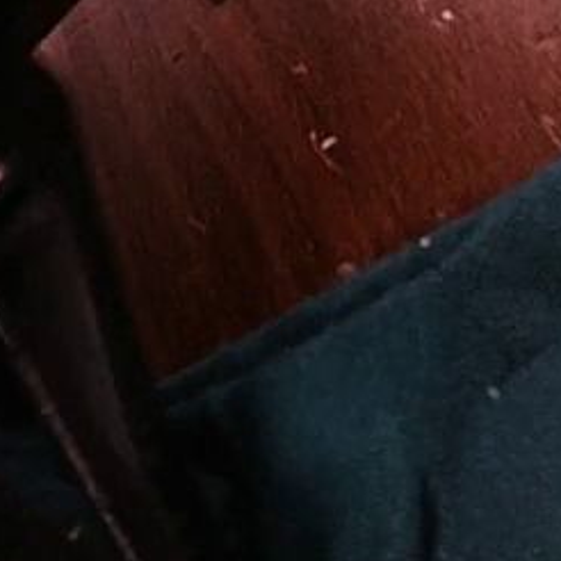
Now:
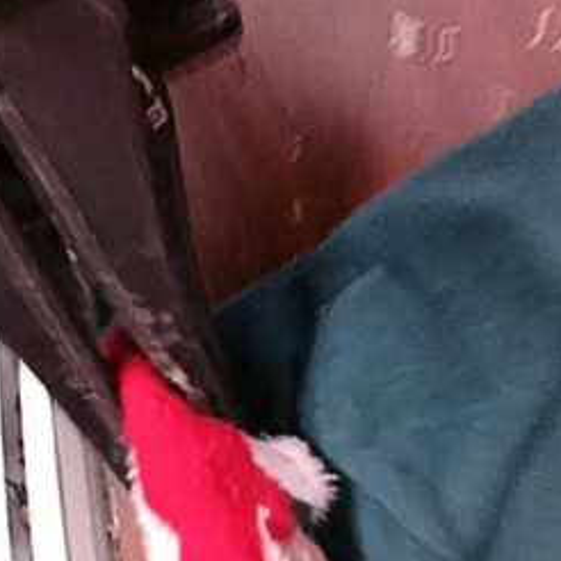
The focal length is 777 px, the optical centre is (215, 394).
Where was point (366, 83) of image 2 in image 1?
out of view
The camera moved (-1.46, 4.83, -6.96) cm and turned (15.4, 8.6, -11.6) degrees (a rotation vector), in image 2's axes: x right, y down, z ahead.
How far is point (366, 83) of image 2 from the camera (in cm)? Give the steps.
Match in image 1: out of view, so can't triangulate
Depth by eye: about 16.2 cm
